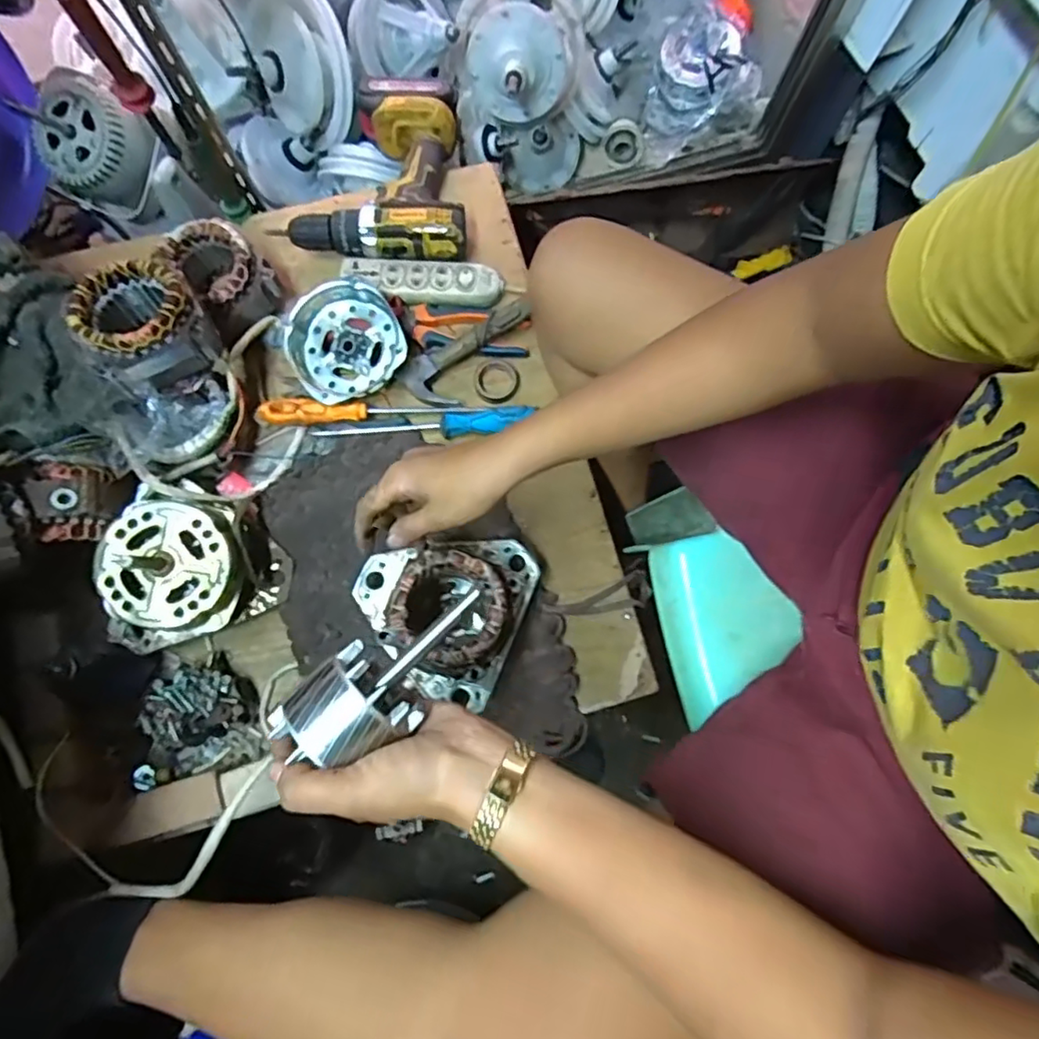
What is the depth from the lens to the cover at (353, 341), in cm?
64.8
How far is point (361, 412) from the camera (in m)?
0.636
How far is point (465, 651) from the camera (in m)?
0.527
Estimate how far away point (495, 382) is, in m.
0.666
